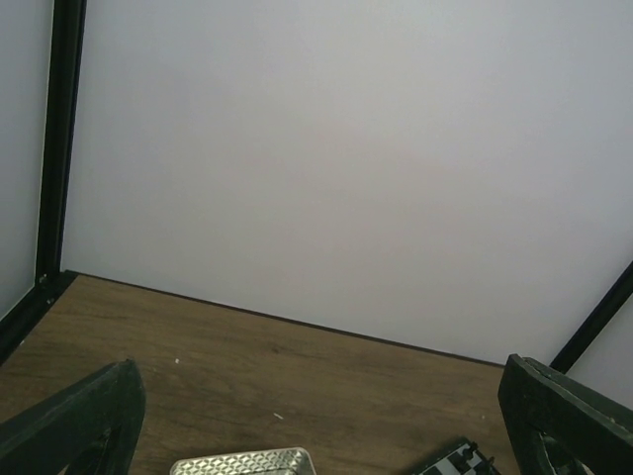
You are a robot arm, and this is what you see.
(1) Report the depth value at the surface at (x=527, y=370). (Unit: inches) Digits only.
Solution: 3.3
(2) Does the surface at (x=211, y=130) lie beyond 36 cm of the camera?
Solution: Yep
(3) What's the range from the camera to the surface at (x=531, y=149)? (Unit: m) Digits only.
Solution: 0.740
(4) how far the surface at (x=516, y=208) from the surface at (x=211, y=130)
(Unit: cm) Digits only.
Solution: 61.8
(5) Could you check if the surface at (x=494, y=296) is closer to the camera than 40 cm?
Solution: Nope
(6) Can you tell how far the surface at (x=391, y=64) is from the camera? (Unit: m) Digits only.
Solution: 0.642
